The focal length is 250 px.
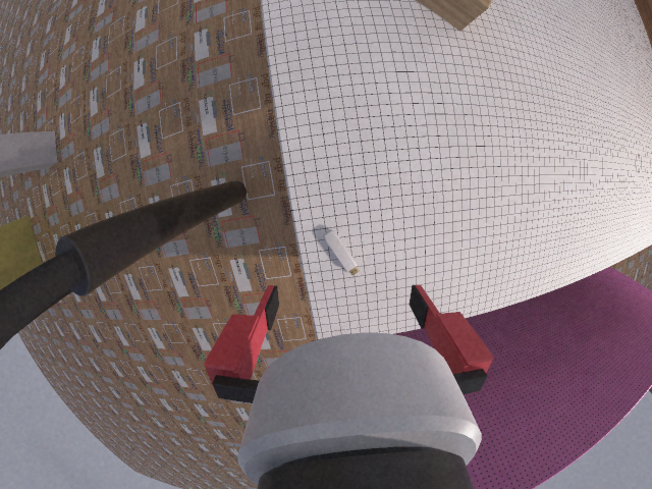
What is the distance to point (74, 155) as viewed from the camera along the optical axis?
0.838 m

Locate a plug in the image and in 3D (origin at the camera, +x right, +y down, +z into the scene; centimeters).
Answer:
(340, 252), at (1.3, 0.7, 22.6)

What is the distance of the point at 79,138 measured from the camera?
31.92 inches

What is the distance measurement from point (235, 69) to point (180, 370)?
1.626 m

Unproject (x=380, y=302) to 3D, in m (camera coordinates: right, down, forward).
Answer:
(0.056, 0.059, 0.251)

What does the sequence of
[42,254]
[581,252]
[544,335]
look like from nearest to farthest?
[581,252] < [544,335] < [42,254]

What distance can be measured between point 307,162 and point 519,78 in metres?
0.249

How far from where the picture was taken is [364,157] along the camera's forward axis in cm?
20.7

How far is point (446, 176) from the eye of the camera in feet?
0.693

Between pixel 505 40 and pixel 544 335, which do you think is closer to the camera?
pixel 505 40

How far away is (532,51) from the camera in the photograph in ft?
0.523

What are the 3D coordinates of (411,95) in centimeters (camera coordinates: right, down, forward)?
(7.5, -13.1, 18.8)

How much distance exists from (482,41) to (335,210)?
0.784 feet

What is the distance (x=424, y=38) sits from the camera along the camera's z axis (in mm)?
168

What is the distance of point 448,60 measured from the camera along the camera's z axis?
0.574 feet

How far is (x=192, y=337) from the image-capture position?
1167 millimetres

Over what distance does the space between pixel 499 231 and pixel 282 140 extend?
237mm
